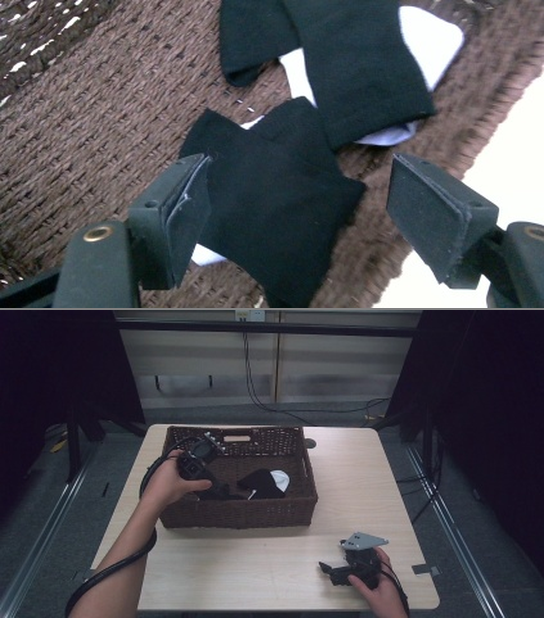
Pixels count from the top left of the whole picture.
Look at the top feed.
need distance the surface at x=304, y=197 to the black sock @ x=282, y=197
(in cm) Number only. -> 1.3
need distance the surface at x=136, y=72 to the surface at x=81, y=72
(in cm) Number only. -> 4.2
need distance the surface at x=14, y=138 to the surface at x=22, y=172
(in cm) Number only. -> 2.7
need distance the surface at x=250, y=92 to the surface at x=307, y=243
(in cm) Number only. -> 12.6
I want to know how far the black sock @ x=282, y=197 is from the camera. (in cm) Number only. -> 17.2
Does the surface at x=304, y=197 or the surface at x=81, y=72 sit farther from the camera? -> surface at x=81, y=72
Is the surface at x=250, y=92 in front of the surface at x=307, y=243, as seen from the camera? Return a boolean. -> false
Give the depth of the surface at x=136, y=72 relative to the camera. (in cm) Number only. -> 22.0
